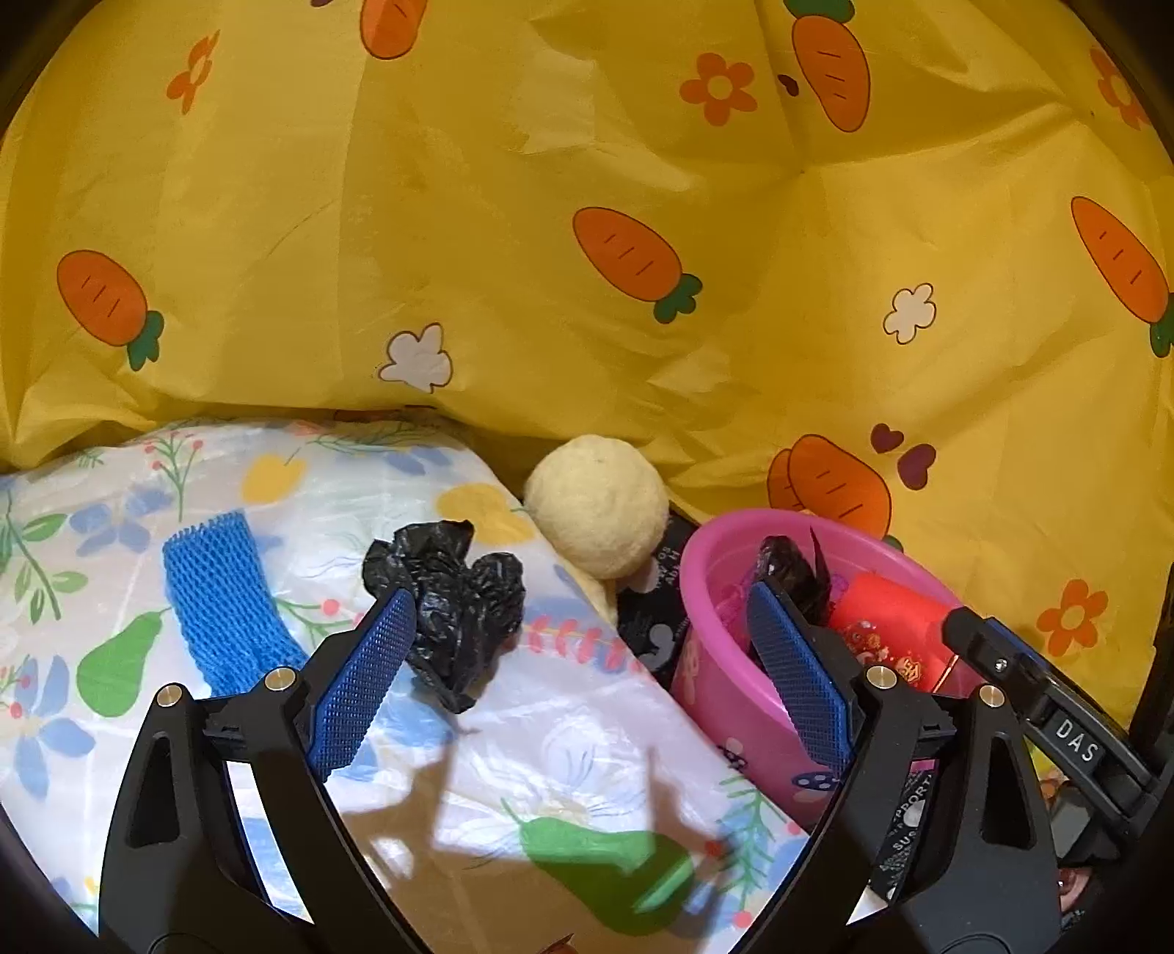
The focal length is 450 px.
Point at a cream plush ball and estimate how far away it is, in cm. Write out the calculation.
Location: (596, 498)
Edges: (552, 453), (649, 554)
Apparent span = √((649 - 552)² + (554 - 453)²) = 140 px
Real span ≈ 13.3 cm
Distance from the camera = focal length × real span / apparent span = 450 × 13.3 / 140 = 42.8 cm
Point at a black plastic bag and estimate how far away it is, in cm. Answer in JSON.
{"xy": [467, 607], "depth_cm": 20.9}
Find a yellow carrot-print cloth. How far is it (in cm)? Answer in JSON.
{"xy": [870, 240], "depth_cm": 35.8}
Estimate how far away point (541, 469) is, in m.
0.43
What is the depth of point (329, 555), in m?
0.26
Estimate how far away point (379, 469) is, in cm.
34.3
